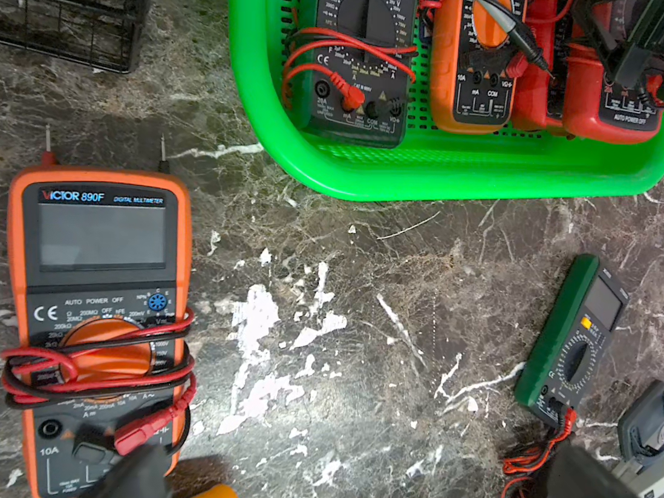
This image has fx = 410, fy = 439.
Check: the orange meter located at x=100, y=381 lies to the left of the end effector? Return a boolean.
True
Align with the black multimeter located at x=571, y=346: left or right? Reply in plain English.
Right, as far as I can tell.
How far is the green basket located at x=406, y=172 displaced sideways from the gripper fingers? Reply in plain English.
About 2.6 cm right.
How far must the jaws travel forward to reach the level of the orange meter located at x=100, y=381? Reply in plain English.
8.9 cm more.
Need depth of the green basket located at x=406, y=172 from the camera. Reply in plain English.
It's roughly 22.4 cm from the lens.
